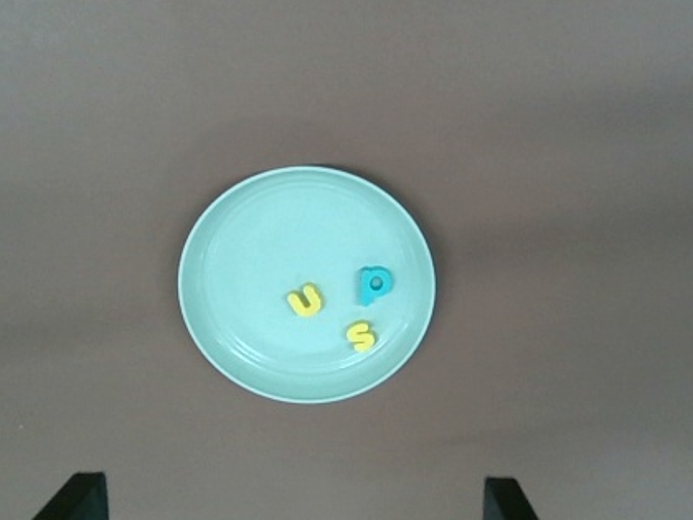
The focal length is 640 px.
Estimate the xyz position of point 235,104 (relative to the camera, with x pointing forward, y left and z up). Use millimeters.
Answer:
(466, 81, 113)

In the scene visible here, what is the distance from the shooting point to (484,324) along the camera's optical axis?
0.53 metres

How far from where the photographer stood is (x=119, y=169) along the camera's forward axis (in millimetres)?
483

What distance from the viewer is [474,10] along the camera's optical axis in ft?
1.46

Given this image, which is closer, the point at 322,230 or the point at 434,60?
the point at 434,60

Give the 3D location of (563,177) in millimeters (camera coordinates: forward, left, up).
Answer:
(486, -165, 63)

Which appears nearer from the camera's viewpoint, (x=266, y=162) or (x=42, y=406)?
(x=266, y=162)

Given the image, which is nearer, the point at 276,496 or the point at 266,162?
the point at 266,162

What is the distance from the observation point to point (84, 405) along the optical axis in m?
0.56

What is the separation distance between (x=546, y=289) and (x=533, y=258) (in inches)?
1.21

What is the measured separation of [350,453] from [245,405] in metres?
0.10

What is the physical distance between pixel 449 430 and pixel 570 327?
0.14 metres

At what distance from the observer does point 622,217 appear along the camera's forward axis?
498 millimetres

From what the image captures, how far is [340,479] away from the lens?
587mm

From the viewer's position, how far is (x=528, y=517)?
0.13 m

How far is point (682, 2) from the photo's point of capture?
443mm

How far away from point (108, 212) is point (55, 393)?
0.585 ft
